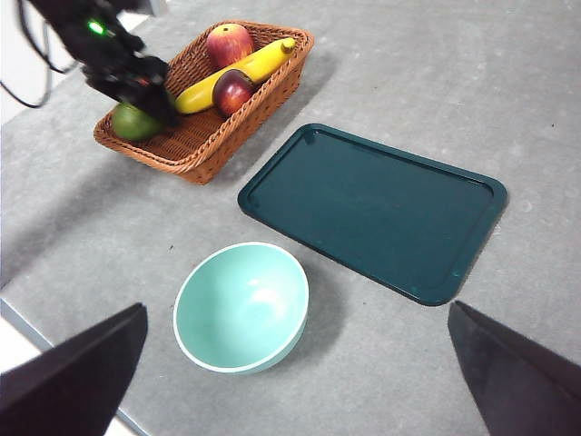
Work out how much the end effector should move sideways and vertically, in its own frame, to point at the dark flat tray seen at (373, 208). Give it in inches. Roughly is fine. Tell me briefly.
Go 3 in to the right and 3 in down.
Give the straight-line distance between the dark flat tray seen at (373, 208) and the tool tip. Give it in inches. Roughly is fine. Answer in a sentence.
Measured from the fingertips, the dark flat tray seen at (373, 208) is 13 in away.
